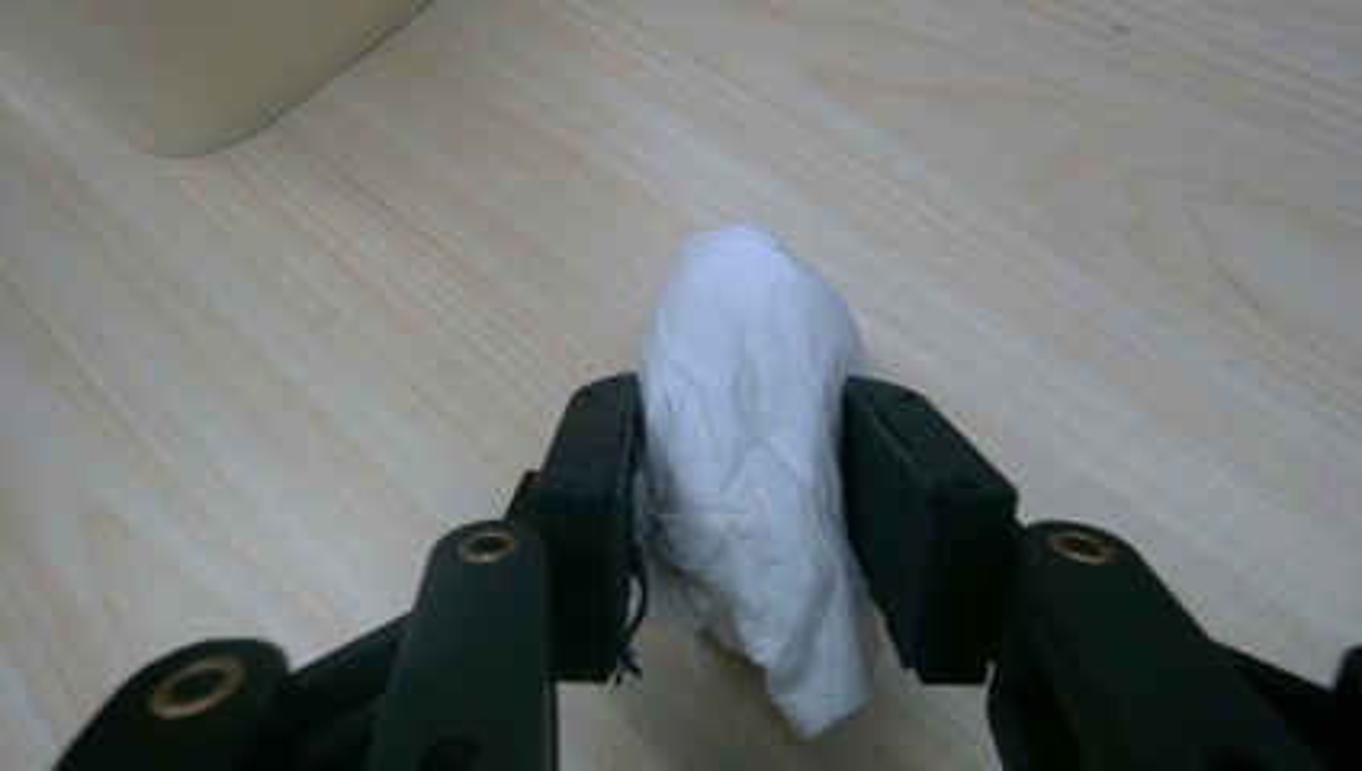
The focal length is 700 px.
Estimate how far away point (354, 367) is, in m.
0.143
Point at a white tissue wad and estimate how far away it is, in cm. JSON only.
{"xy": [753, 351], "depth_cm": 9.4}
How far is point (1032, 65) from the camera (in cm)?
16.7
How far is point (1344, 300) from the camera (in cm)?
13.5
